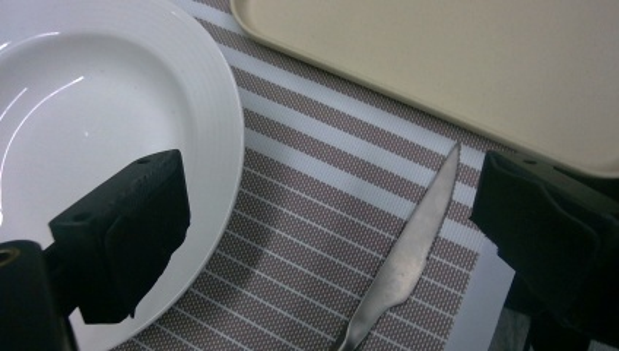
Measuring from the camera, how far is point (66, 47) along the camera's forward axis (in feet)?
0.644

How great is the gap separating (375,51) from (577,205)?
0.165 m

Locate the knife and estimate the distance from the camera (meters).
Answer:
[408, 256], 0.177 meters

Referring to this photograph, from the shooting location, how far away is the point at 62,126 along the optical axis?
19.9 cm

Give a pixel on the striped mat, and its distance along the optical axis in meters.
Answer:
(307,212), 0.186 meters

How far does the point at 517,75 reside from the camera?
0.194 m

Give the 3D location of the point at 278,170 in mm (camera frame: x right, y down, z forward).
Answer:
(-19, -3, 192)

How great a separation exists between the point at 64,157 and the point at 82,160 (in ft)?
0.039

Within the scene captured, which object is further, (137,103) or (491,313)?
(137,103)

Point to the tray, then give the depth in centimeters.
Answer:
(451, 66), 19.8 centimeters

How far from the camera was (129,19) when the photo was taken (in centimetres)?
18.6

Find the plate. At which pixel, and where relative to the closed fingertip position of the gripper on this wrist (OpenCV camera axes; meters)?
[110,132], offset (-0.135, -0.029, 0.086)

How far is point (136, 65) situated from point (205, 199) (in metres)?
0.100

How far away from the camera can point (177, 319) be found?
0.177 metres

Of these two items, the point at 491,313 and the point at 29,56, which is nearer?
the point at 491,313

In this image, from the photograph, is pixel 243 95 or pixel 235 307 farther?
pixel 243 95

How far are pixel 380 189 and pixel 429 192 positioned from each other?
0.094 ft

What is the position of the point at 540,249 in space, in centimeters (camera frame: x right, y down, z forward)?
(5.2, 1.6, 7.1)

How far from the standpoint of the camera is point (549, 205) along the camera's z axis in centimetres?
6.8

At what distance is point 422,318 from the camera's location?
170 mm

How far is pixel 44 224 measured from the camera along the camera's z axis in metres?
0.188
